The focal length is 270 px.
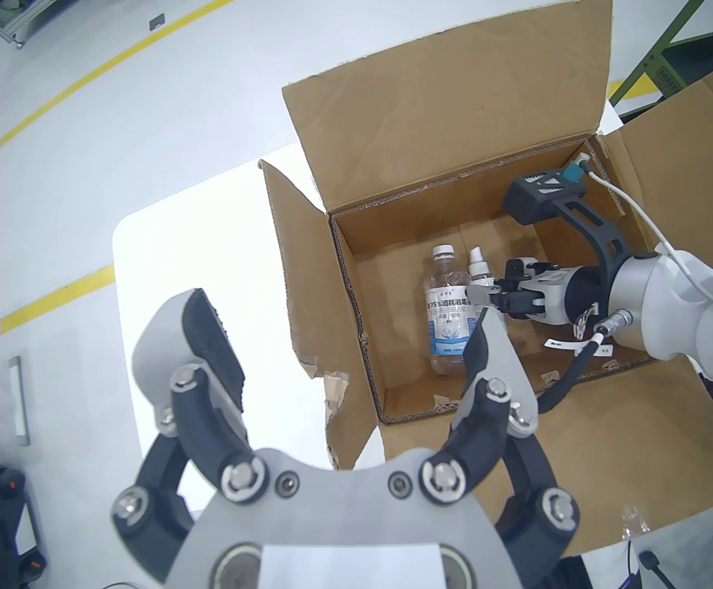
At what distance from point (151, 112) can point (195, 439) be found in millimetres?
1958

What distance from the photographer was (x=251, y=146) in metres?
1.241

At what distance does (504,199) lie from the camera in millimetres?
237

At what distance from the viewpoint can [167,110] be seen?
1353 millimetres

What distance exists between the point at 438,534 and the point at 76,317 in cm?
183.8

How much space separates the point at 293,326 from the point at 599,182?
13.17 inches

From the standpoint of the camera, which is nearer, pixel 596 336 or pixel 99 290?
pixel 596 336

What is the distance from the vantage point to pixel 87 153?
4.604 ft

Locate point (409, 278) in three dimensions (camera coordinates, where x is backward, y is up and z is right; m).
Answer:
(-0.431, 0.030, 0.102)

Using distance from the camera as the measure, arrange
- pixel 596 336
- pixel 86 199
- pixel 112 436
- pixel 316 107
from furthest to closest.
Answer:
pixel 86 199 → pixel 112 436 → pixel 316 107 → pixel 596 336

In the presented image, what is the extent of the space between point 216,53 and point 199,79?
17.7cm

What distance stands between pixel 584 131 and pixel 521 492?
0.360 metres

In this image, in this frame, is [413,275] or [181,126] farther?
[181,126]

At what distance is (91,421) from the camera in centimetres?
117.4

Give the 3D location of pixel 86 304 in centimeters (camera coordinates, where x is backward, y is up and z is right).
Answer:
(-126.1, -4.1, -130.6)

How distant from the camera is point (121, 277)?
1.732ft

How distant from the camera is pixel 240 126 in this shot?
1266 millimetres

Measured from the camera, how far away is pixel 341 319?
9.79 inches

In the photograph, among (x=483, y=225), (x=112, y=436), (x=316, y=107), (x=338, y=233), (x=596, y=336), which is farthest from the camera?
(x=112, y=436)

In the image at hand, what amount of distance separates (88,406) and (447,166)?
175.3 centimetres

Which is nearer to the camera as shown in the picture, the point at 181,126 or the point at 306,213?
the point at 306,213

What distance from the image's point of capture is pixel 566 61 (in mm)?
220

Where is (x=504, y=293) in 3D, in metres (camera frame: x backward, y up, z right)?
(-0.296, 0.004, 0.178)
